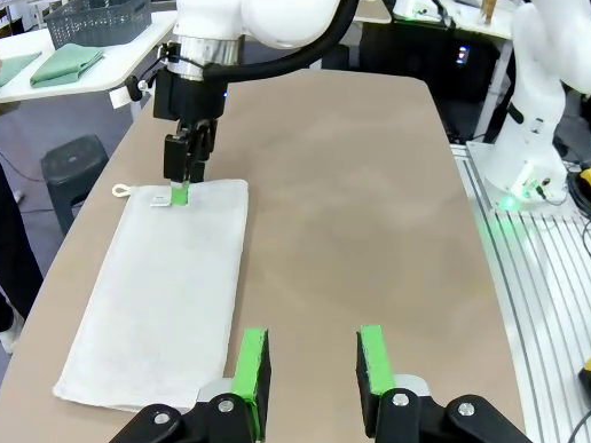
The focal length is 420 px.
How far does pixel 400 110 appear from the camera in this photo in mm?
797

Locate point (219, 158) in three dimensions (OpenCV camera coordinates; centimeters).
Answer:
(-12.5, -10.4, 67.3)

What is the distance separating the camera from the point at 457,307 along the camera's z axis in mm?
474

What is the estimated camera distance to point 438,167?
0.67 metres

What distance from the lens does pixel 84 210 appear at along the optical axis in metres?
0.58

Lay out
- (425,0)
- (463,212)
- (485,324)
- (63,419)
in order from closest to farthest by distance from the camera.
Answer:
(63,419)
(485,324)
(463,212)
(425,0)

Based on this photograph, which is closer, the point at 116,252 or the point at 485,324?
the point at 485,324

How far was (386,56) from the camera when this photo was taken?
183.5 centimetres

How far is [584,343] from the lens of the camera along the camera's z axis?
0.58 meters

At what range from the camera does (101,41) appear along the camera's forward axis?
1.08 meters

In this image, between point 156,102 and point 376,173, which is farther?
point 376,173

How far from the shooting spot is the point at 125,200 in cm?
60.1

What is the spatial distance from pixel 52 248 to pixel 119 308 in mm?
1546

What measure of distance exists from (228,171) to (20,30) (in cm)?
473.2

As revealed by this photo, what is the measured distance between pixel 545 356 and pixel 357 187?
0.42 m

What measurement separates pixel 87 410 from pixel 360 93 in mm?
752

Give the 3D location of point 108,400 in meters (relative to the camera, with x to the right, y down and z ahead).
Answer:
(-0.200, 0.186, 0.382)

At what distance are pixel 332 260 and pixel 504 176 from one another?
514mm

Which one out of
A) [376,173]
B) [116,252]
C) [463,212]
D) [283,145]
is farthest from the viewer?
[283,145]

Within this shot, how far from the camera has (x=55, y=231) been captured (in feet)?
5.87

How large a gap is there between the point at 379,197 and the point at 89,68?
2.803 feet

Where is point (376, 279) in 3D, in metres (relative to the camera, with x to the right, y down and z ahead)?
(0.100, 0.072, 0.505)

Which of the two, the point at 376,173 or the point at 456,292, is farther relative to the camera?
the point at 376,173
